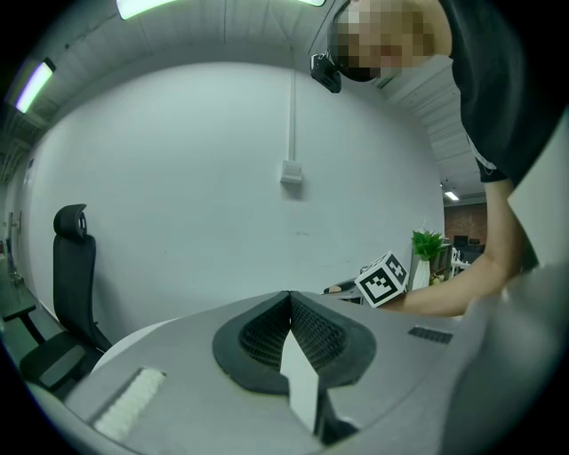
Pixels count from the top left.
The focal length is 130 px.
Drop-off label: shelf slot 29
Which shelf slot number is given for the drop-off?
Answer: Slot 29
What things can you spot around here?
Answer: Office chair, table, gripper, patterned cube, green plant, ceiling lights, person
How far back from the lens is the pale wall seen at <222, 178>? A rough figure will do.
Answer: 20 in
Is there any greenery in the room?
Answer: Yes, on the right
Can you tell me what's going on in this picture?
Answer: A fisheye view over a grey table shows a person leaning in from the right, with a black gripper in front and a pale wall behind.
